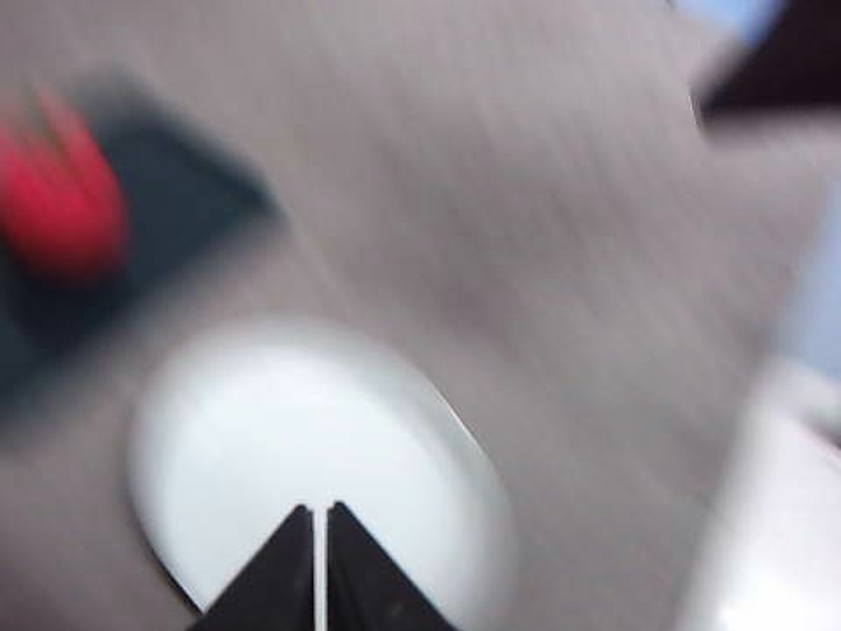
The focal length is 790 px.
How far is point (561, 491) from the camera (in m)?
0.464
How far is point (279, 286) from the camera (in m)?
0.542
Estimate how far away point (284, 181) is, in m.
0.617
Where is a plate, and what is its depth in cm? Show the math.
Position in the image: (326, 460)
Edges: (153, 549), (479, 446)
Span in pixels = √((479 − 153)² + (549 − 446)²) = 342 px
Physical span ≈ 18.9 cm
Distance = focal length × physical span ÷ span in pixels = 790 × 18.9 ÷ 342 = 43.7 cm
